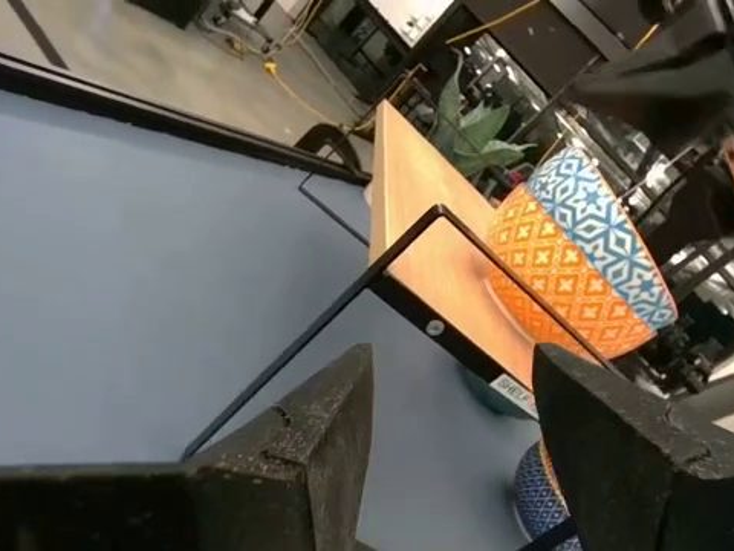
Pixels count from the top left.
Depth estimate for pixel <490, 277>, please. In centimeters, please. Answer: 26.9
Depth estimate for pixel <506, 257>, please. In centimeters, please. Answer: 25.7
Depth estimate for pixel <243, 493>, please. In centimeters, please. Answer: 4.3
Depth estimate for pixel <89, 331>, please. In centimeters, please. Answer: 24.7
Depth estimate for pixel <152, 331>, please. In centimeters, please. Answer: 27.4
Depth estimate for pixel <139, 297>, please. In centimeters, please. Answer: 28.5
